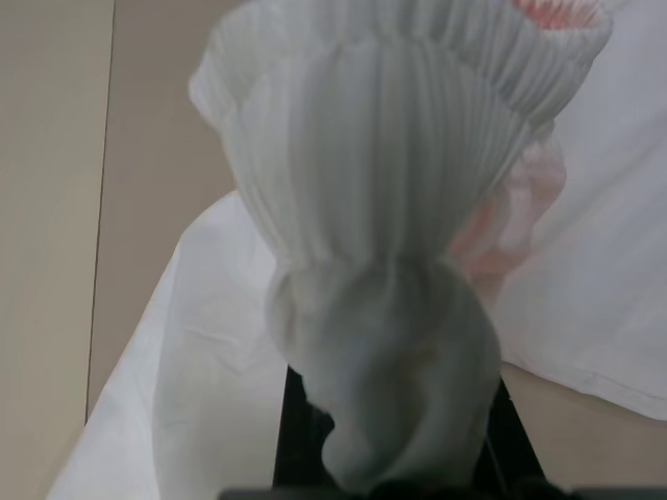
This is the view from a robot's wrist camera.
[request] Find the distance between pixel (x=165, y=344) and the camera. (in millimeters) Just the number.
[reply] 179
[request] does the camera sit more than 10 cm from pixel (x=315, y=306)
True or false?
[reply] false
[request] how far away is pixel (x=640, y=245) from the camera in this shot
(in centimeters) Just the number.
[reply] 14.6
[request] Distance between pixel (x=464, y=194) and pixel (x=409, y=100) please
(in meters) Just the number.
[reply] 0.020
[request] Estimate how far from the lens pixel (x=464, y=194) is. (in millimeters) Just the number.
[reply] 73
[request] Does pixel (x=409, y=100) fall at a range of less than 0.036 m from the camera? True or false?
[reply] false
